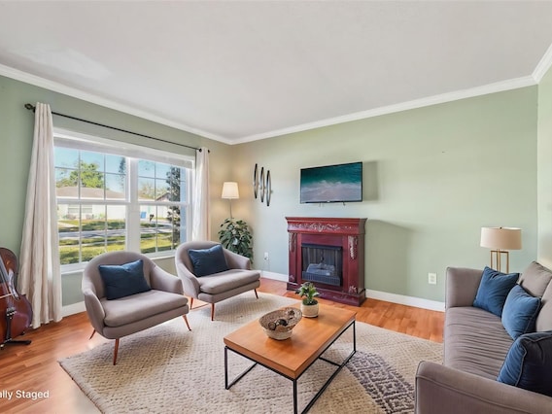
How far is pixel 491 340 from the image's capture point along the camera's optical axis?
1.69m

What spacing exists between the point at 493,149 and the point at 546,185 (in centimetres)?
64

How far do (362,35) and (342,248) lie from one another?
8.35 ft

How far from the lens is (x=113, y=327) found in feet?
6.93

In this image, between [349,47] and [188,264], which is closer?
[349,47]

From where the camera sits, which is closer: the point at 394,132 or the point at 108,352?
the point at 108,352

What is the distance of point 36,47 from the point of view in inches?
88.6

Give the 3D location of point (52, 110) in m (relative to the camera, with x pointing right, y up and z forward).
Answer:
(-2.56, 1.11, 2.95)

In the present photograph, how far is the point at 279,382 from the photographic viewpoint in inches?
75.2

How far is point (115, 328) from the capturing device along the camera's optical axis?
212 cm

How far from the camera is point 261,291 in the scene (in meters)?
4.08

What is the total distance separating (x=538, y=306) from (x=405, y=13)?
6.93 ft

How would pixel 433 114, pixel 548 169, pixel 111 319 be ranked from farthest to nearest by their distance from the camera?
pixel 433 114, pixel 548 169, pixel 111 319

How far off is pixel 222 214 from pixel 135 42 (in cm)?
326

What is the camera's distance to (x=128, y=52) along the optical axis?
232 centimetres

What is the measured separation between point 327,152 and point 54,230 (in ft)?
12.2

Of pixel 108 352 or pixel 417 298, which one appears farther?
pixel 417 298

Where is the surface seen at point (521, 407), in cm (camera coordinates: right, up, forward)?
(88, -72, 96)

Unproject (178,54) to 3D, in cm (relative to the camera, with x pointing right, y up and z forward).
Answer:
(-89, 138, 235)

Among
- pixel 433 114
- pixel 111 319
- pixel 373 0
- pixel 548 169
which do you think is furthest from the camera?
pixel 433 114

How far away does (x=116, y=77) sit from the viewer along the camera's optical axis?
2765mm

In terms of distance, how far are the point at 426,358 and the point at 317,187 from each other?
2.56 meters

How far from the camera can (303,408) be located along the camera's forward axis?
1665 mm
